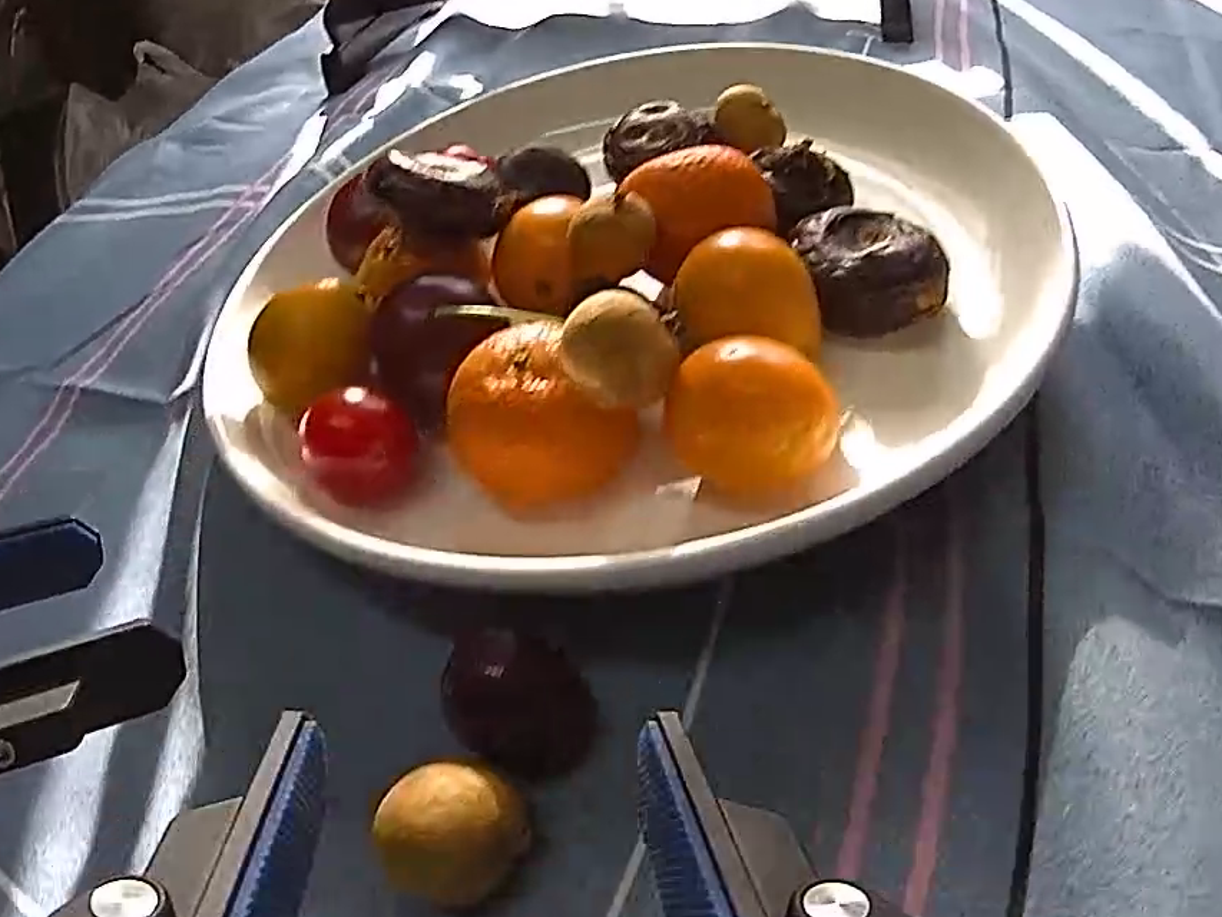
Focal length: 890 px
Prompt: If I add a logo on one half, which half keeps it off the part of the white plate seen at (926, 394), left or right?
Response: left

Prompt: Is the part of the white plate seen at (926, 394) lost if only the left half of the frame is kept?
Response: yes

Prompt: Of two statements, 'the red fruit seen at (361, 446) is left of the centre' and 'the red fruit seen at (361, 446) is right of the centre', which is true, the second or the first?
Response: the first

Prompt: If pixel rows were numbered from the bottom of the photo upward, which of the red fruit seen at (361, 446) or the dark fruit seen at (513, 691) would sit on a lower-numbered row?
Response: the dark fruit

